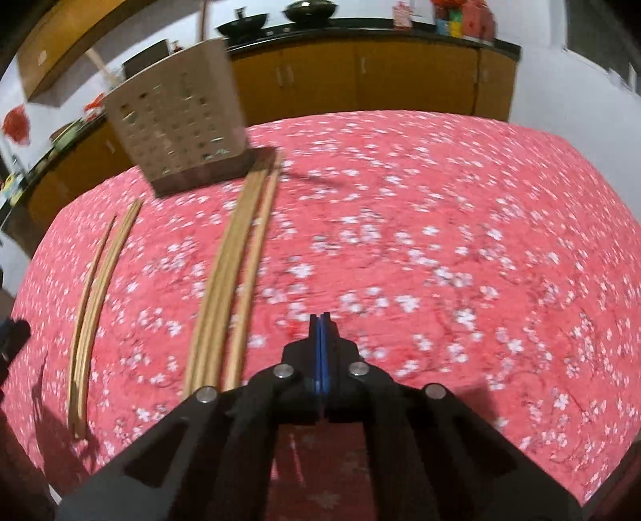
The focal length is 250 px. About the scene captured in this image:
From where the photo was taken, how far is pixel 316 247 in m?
0.17

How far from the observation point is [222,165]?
0.731 ft

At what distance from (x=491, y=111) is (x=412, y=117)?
1.60m

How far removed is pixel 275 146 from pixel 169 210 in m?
0.14

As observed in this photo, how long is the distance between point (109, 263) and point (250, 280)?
170 mm

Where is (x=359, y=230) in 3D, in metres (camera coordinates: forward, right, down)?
(0.170, 0.028, -0.021)

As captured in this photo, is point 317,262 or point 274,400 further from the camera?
point 317,262

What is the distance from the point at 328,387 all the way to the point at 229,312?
0.301ft

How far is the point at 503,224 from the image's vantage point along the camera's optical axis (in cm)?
15.8

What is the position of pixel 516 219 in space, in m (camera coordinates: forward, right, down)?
(0.161, 0.170, -0.037)

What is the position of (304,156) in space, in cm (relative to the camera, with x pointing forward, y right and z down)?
(24.1, -1.6, -11.0)

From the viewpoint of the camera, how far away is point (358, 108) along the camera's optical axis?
1191 millimetres

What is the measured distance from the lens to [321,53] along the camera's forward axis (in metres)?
0.91

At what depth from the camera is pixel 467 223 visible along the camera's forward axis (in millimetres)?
163

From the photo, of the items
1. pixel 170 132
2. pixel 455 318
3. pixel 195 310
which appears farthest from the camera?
pixel 170 132

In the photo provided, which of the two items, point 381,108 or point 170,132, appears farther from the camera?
point 381,108

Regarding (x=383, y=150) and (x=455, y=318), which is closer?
(x=455, y=318)

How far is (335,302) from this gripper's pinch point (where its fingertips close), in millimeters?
18

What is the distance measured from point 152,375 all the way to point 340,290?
0.444ft

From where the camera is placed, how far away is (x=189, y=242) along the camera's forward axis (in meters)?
0.18

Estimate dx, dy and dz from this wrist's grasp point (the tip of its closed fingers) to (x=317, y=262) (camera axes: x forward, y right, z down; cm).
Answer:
(2.9, -0.3, -3.6)

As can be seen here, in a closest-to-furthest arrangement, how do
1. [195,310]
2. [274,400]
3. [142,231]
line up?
[274,400] → [195,310] → [142,231]

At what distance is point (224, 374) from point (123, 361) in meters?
0.09

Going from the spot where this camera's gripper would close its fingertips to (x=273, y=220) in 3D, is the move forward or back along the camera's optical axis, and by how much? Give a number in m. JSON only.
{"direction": "forward", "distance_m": 0.057}

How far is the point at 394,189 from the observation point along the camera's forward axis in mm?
194

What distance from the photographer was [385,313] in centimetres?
13.1

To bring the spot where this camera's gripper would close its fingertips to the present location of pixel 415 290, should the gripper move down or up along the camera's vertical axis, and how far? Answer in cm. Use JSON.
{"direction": "up", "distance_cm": 1.9}
